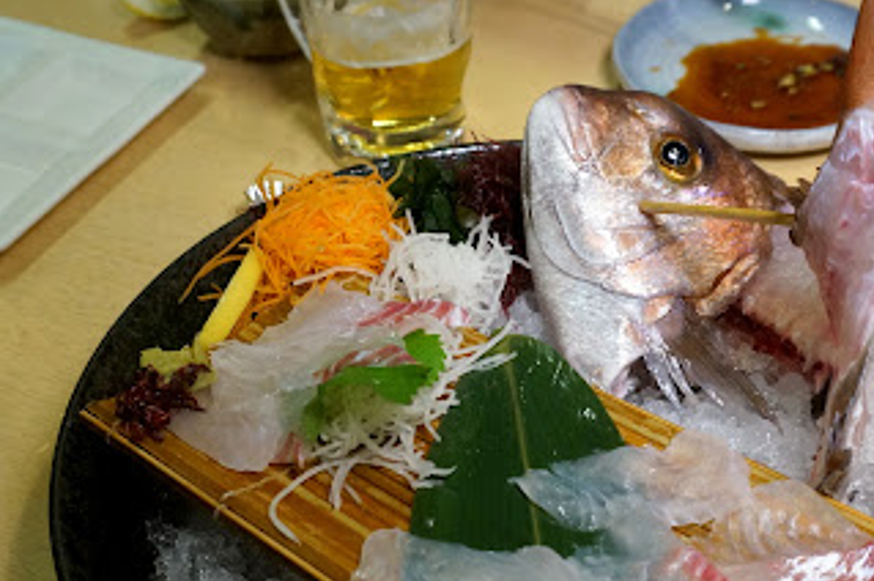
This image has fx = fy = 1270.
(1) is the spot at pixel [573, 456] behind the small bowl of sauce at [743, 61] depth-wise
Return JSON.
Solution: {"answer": false}
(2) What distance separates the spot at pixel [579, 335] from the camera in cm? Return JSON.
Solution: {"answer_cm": 39.0}
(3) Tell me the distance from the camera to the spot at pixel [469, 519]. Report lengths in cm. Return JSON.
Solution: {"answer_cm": 31.4}
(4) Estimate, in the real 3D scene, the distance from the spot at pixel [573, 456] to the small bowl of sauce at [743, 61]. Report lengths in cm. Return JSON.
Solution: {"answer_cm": 30.1}
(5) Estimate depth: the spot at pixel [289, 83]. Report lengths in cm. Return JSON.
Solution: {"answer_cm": 58.1}
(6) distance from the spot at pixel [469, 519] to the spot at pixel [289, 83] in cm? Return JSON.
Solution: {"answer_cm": 33.4}
